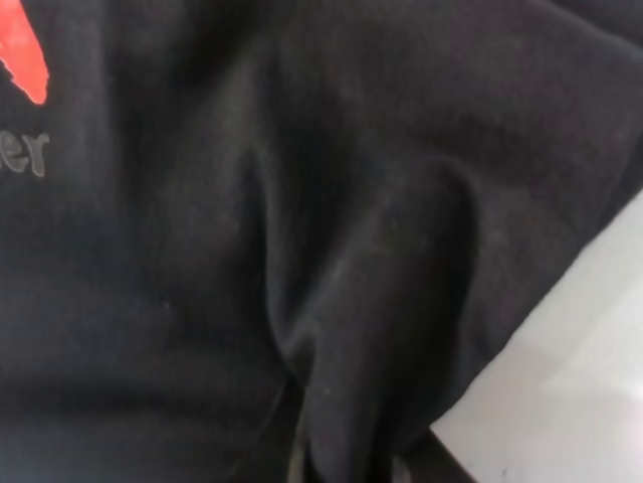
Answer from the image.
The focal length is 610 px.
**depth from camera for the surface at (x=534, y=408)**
Roughly 0.11m.

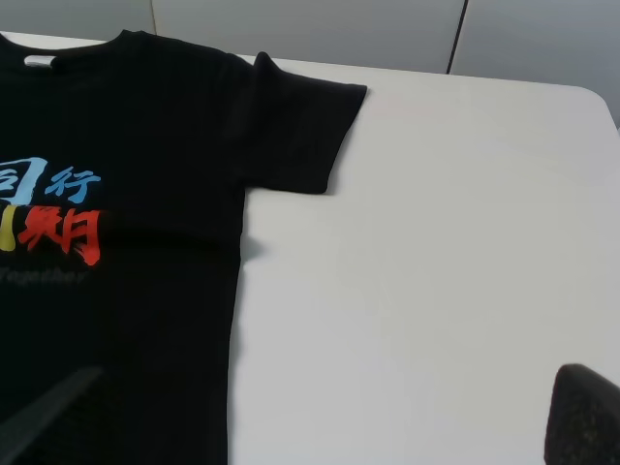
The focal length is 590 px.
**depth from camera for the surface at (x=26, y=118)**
Roughly 0.55m.

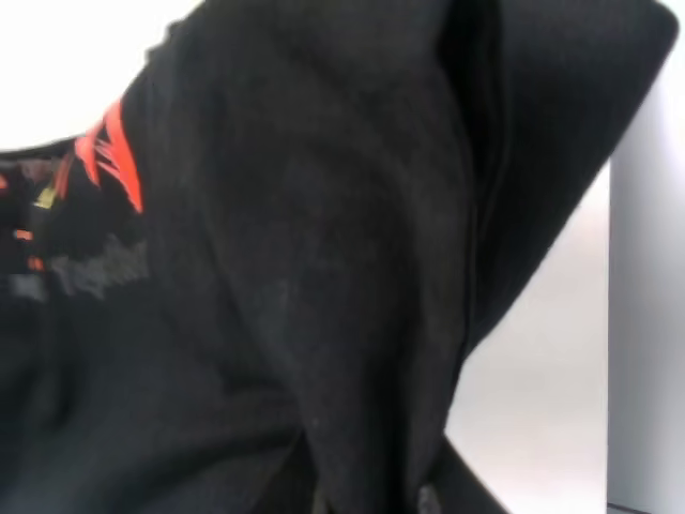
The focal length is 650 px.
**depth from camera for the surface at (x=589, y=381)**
Roughly 0.42m.

